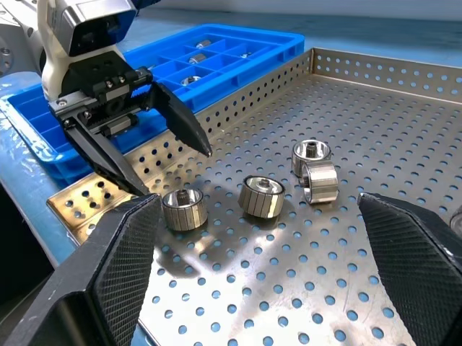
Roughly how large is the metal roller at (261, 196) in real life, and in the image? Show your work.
Physical size ≈ 3.3 cm
Edge pixels: (241, 191), (282, 202)
Size in the image = √((282 - 241)² + (202 - 191)²) = 42 px
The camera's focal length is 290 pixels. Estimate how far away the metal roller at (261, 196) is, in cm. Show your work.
Depth = focal length × physical size / size in the image = 290 × 3.3 / 42 = 22.8 cm
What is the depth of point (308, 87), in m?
0.41
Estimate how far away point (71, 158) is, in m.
0.23
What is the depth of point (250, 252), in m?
0.21
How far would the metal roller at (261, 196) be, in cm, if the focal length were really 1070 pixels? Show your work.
Depth = focal length × physical size / size in the image = 1070 × 3.3 / 42 = 84.1 cm
